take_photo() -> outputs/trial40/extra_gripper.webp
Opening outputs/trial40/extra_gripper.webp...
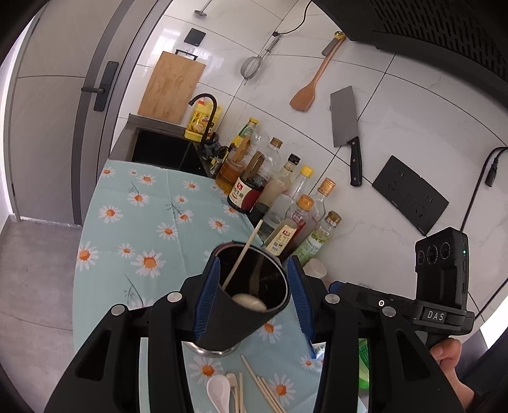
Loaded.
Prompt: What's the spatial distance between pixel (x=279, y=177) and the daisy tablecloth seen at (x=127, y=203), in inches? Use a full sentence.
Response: Pixel (x=279, y=177) and the daisy tablecloth seen at (x=127, y=203) are 16.1 inches apart.

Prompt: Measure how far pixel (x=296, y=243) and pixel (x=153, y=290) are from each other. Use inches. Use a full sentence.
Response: A straight line from pixel (x=296, y=243) to pixel (x=153, y=290) would be 13.8 inches long.

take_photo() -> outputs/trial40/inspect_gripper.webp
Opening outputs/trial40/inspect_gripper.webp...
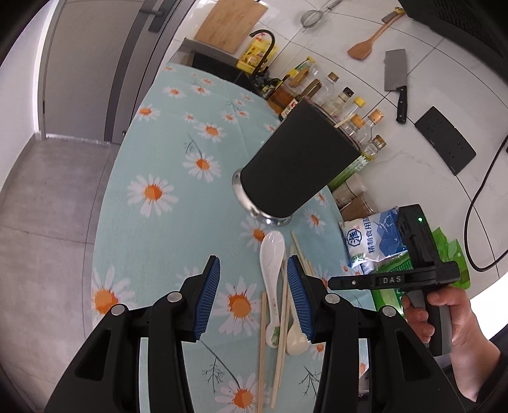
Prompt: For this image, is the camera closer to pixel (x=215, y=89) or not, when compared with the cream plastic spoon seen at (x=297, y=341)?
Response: no

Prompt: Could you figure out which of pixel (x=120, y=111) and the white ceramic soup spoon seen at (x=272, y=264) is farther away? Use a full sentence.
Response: Given pixel (x=120, y=111) and the white ceramic soup spoon seen at (x=272, y=264), the farther one from the lens is pixel (x=120, y=111).

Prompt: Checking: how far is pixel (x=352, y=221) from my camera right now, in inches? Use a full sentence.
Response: Along the camera's viewing axis, pixel (x=352, y=221) is 15.5 inches out.

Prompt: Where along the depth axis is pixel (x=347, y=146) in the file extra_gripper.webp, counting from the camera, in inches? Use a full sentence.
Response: Pixel (x=347, y=146) in the file extra_gripper.webp lies at roughly 17.4 inches from the camera.

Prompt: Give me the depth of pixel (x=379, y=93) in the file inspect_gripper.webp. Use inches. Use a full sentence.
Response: As far as I can tell, pixel (x=379, y=93) in the file inspect_gripper.webp is 16.6 inches from the camera.

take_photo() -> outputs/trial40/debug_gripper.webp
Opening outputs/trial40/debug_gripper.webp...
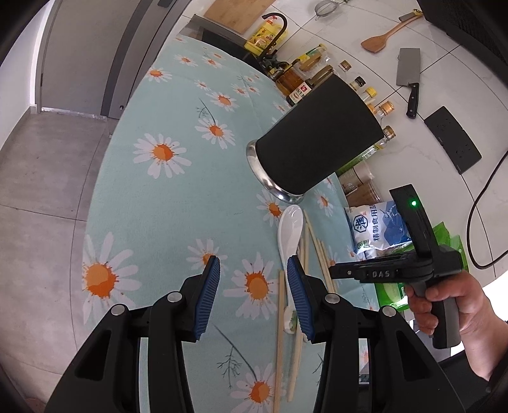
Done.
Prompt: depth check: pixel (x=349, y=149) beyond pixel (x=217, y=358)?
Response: yes

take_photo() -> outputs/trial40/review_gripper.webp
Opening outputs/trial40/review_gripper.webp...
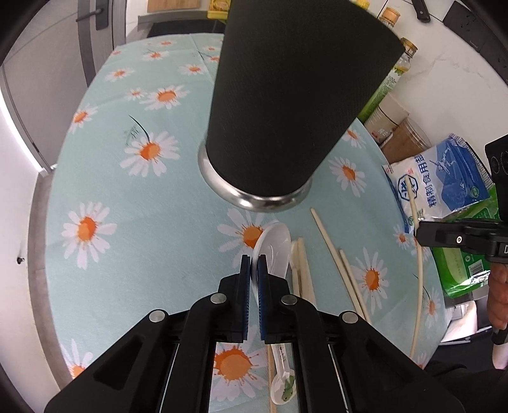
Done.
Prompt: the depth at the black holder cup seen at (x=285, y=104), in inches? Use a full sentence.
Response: The black holder cup seen at (x=285, y=104) has a depth from the camera of 3.5 inches.

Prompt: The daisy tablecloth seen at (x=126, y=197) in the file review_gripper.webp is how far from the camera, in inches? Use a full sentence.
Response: As far as I can tell, the daisy tablecloth seen at (x=126, y=197) in the file review_gripper.webp is 5.6 inches from the camera.

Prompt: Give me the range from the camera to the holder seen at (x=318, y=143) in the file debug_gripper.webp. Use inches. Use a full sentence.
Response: Measured from the camera, the holder seen at (x=318, y=143) in the file debug_gripper.webp is 8.1 inches away.

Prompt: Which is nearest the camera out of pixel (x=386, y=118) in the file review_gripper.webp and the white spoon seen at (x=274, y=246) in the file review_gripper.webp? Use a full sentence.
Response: Of pixel (x=386, y=118) in the file review_gripper.webp and the white spoon seen at (x=274, y=246) in the file review_gripper.webp, nearest the camera position is the white spoon seen at (x=274, y=246) in the file review_gripper.webp.

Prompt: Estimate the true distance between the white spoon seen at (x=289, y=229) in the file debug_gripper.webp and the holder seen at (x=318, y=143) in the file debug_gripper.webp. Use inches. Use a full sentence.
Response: Taking depth into account, the white spoon seen at (x=289, y=229) in the file debug_gripper.webp and the holder seen at (x=318, y=143) in the file debug_gripper.webp are 4.1 inches apart.

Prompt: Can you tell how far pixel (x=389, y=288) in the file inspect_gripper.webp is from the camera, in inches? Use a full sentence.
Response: Seen from the camera, pixel (x=389, y=288) in the file inspect_gripper.webp lies at a depth of 6.2 inches.

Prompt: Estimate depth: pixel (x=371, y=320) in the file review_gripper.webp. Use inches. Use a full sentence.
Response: The z-distance from the camera to pixel (x=371, y=320) in the file review_gripper.webp is 5.8 inches.

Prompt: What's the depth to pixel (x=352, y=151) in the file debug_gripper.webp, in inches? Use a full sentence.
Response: The camera sees pixel (x=352, y=151) in the file debug_gripper.webp at a depth of 8.1 inches.

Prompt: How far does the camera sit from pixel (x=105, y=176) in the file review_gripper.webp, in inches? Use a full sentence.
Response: Pixel (x=105, y=176) in the file review_gripper.webp sits 5.7 inches from the camera.

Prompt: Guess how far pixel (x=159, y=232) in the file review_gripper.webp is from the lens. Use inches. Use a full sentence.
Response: The distance from the camera to pixel (x=159, y=232) in the file review_gripper.webp is 5.5 inches.

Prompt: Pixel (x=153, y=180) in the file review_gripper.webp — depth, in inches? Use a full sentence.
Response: The estimated depth of pixel (x=153, y=180) in the file review_gripper.webp from the camera is 6.2 inches.

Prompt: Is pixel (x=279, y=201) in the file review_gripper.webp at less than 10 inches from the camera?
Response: yes

